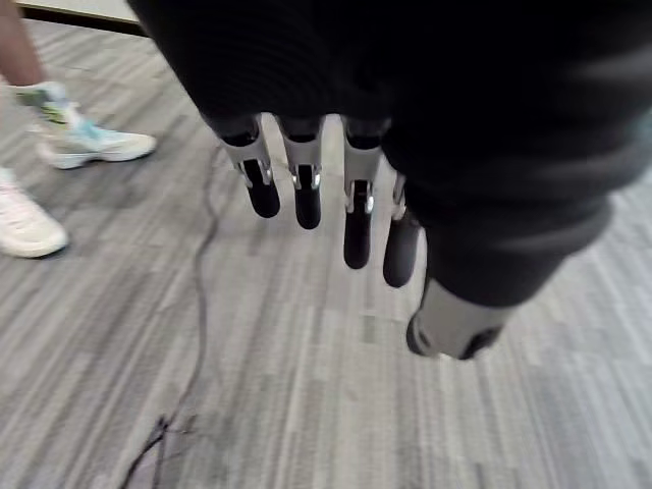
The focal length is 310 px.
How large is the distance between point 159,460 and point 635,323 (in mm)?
1132

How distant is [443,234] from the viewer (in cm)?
6.3

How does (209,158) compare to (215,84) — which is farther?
(209,158)

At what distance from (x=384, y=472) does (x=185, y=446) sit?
0.345 m

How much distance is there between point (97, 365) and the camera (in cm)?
54.8

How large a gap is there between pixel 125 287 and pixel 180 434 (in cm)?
32.8

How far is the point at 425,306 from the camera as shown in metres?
0.084

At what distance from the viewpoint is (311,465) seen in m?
0.533

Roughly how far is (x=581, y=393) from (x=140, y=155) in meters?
1.276

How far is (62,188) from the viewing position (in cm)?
78.1

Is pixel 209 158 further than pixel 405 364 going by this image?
Yes

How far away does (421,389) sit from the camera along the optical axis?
2.219 ft

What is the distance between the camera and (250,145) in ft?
0.400

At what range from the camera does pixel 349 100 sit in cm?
5.8

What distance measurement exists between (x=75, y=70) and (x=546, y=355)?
68.65 inches

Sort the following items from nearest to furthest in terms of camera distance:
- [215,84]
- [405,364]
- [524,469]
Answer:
1. [215,84]
2. [524,469]
3. [405,364]

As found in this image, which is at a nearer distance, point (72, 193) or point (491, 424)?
point (491, 424)

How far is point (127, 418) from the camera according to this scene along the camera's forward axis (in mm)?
509

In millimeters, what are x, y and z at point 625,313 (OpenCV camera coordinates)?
(785, 160, 836)

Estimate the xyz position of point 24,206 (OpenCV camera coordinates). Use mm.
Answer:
(-688, -106, 680)

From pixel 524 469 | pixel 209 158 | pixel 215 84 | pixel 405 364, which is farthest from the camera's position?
pixel 209 158

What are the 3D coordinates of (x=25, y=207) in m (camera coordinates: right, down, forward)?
(-0.687, -0.104, 0.682)

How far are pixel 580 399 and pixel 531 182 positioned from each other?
0.819 meters
